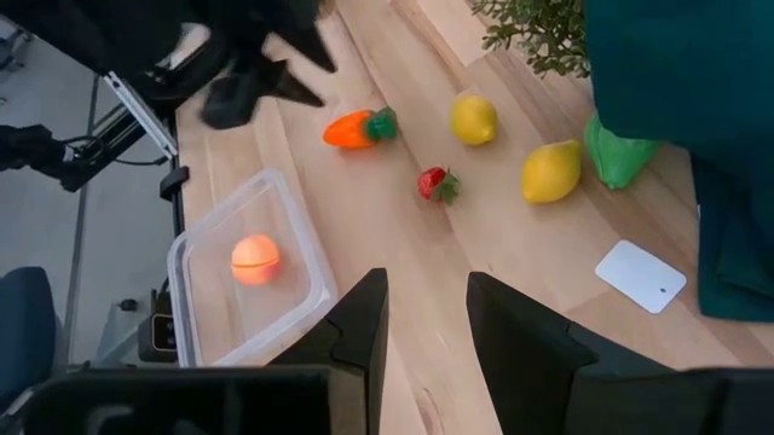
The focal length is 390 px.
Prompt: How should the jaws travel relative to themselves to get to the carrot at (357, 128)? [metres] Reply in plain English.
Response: The carrot at (357, 128) is 0.040 m left, 0.001 m up and 0.334 m forward.

